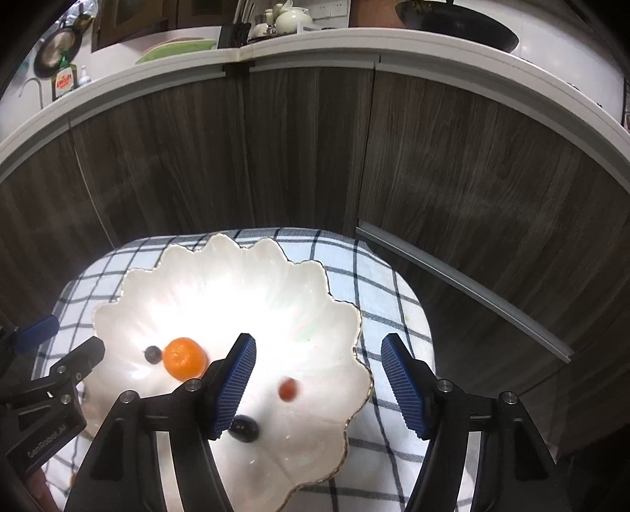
[request] Which is farther away in this picture, the little red fruit located at (288,389) or the dark grape located at (245,428)?
[reply] The little red fruit
[request] Where along the depth axis is the point at (187,359), counting from the camera?
[reply] 7.5 inches
[request] Which is the far one, the point at (229,440) or the point at (401,177)?
[reply] The point at (401,177)
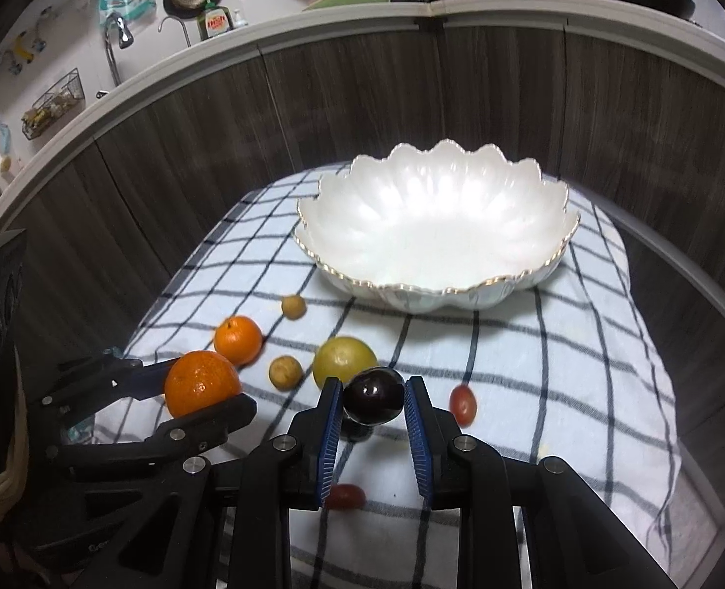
[request] Which is farther away in this picture, the point at (452,189) or the dark plum located at (374,396)?
[reply] The point at (452,189)
[request] Where along the depth axis is the checked cloth located at (542,358), counting from the camera?
[reply] 8.1 inches
[request] Which is the far one, the point at (491,203) or the point at (449,403)?
[reply] The point at (491,203)
